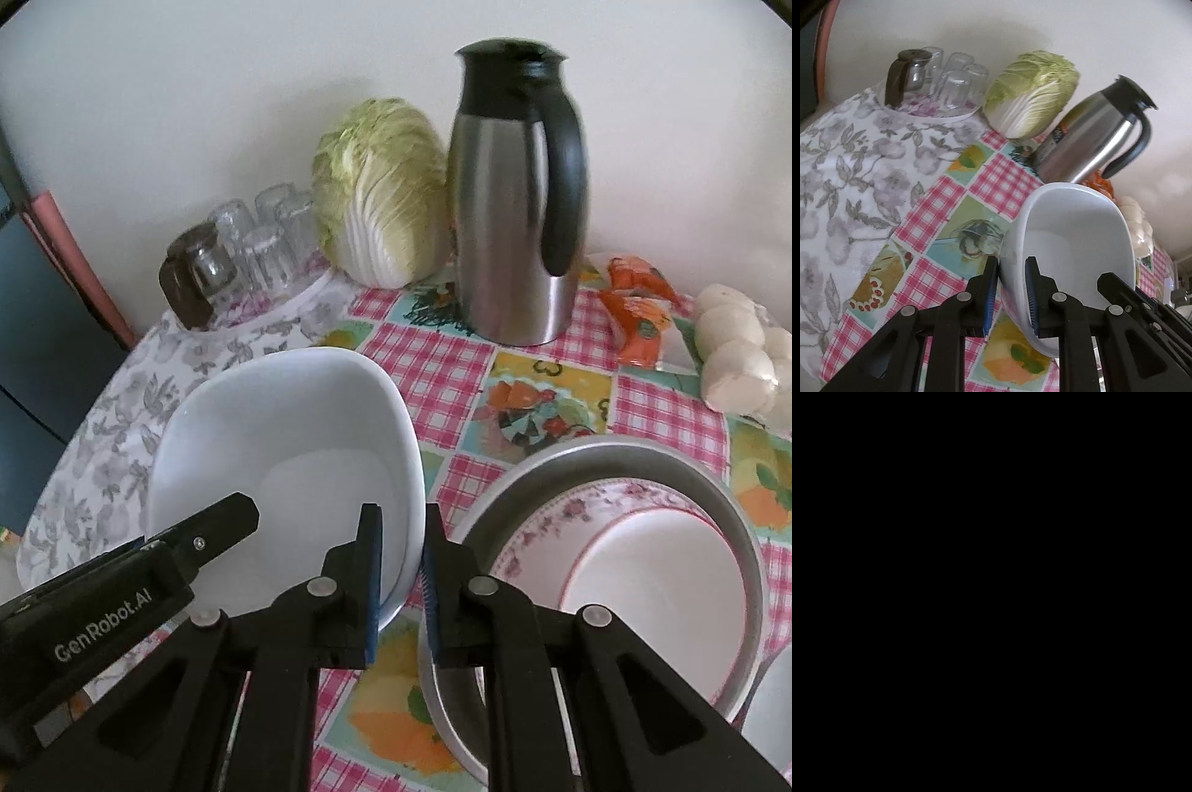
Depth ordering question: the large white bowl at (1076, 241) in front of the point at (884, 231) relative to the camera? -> Yes
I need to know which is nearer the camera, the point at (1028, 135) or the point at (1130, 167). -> point at (1028, 135)
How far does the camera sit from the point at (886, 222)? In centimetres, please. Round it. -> 22
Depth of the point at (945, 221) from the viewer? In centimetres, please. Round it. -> 25
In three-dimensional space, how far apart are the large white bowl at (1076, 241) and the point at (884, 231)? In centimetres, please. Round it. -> 23
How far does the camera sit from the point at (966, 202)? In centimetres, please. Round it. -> 28
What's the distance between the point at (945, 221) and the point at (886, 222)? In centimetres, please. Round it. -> 8
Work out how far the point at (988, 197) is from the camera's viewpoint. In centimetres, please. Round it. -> 30
